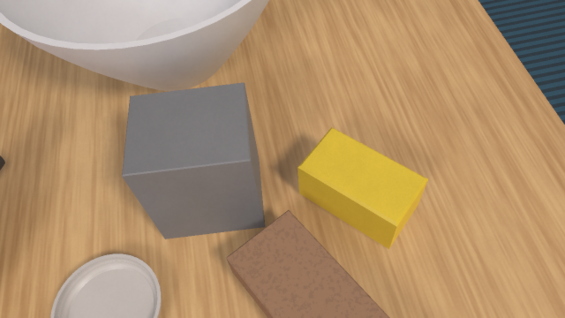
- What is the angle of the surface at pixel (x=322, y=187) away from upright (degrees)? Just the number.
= 1
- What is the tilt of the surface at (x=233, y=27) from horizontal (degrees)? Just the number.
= 65
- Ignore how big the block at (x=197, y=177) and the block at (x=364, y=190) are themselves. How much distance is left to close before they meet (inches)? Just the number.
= 1
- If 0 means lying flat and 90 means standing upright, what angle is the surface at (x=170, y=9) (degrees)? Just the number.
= 54
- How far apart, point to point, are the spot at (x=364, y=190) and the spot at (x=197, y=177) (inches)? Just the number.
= 3
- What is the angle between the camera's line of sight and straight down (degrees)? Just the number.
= 33
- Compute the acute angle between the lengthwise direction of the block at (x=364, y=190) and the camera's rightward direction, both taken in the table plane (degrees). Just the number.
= 37
